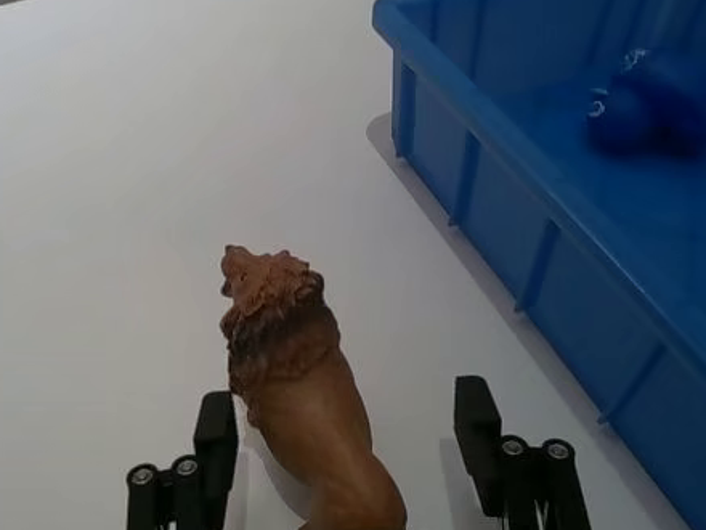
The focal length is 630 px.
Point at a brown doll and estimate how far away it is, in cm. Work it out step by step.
Location: (291, 376)
Opposite edges: (247, 415), (351, 377)
Size in the image = sqrt((351 - 247)**2 + (415 - 377)**2) = 111 px
True size ~ 3.0 cm
Depth = focal length * true size / size in the image = 630 * 3.0 / 111 = 17.0 cm
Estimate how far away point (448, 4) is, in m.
0.249
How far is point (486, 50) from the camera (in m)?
0.276
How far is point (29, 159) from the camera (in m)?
0.277
